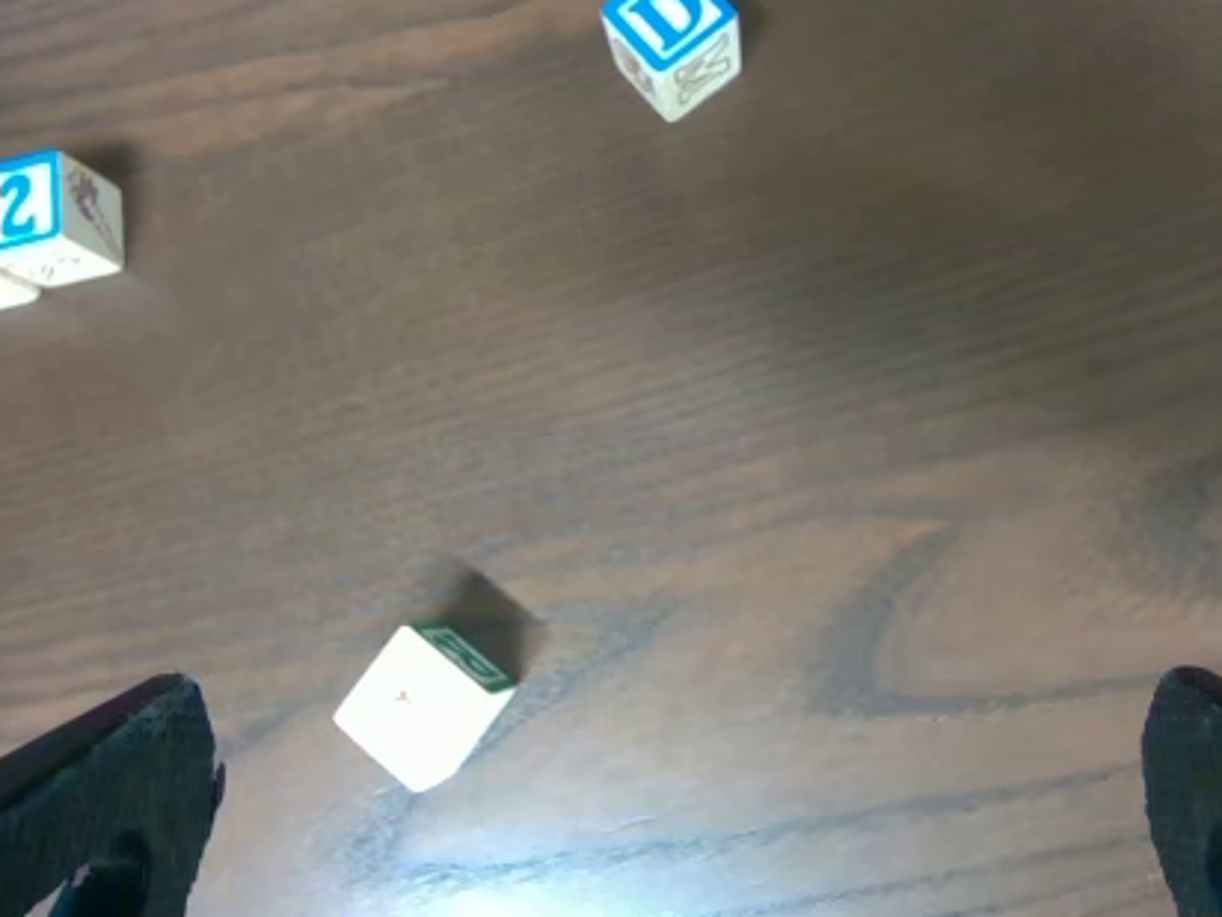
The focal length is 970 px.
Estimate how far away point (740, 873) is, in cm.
25.4
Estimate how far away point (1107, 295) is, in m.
0.274
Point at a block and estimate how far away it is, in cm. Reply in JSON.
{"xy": [668, 16], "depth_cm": 27.6}
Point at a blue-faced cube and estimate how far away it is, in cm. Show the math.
Pixel: (43, 227)
Edge pixels: (47, 152), (47, 286)
Size in the image = 286 − 152 = 134 px
Physical size ≈ 4.3 cm
Distance = focal length × physical size ÷ size in the image = 970 × 4.3 ÷ 134 = 31.1 cm
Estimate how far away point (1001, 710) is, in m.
0.256
